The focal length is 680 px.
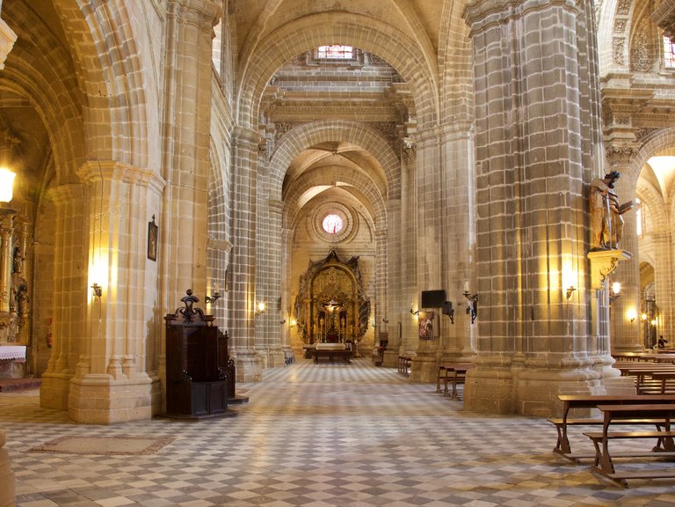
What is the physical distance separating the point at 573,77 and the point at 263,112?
18965mm

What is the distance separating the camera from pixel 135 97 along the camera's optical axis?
12.0 meters

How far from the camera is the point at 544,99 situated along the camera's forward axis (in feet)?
40.9

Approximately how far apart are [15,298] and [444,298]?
1288cm

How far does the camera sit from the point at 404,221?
2961cm

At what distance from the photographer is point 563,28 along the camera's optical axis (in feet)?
41.1

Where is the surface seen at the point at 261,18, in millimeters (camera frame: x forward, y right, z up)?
(22372, -2497, 7719)

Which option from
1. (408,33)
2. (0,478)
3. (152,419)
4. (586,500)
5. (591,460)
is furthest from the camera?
(408,33)

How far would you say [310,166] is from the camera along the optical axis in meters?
41.0

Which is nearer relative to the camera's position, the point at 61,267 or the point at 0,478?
the point at 0,478

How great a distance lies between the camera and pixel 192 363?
13.0 meters

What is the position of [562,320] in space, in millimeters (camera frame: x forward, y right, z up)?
(11880, 3928, -1172)

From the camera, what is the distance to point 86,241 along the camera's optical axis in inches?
469

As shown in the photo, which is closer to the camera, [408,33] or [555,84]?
[555,84]

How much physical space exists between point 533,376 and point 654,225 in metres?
30.9

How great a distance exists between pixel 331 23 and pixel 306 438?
17.1 m

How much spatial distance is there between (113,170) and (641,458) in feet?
29.8

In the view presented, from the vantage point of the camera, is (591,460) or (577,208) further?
(577,208)

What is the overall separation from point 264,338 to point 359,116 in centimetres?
1113

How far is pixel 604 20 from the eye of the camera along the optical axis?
23872mm

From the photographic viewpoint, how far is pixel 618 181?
83.6 ft

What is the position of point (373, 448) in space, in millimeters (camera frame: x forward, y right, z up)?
(8946, 467, -2555)

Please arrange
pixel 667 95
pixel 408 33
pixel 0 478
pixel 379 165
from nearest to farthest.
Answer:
1. pixel 0 478
2. pixel 408 33
3. pixel 667 95
4. pixel 379 165
